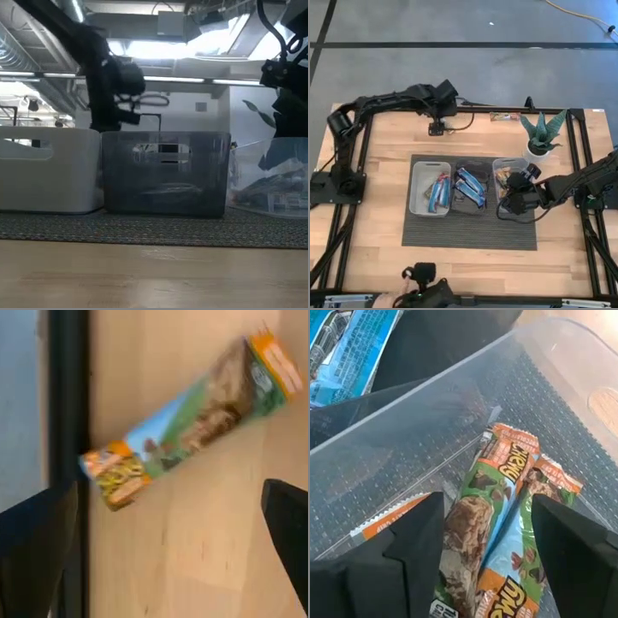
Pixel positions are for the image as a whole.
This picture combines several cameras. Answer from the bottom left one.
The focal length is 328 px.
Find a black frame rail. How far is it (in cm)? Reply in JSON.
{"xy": [69, 376], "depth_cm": 18.6}
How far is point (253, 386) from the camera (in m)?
0.155
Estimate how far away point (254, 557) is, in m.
0.178
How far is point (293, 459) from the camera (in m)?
0.163
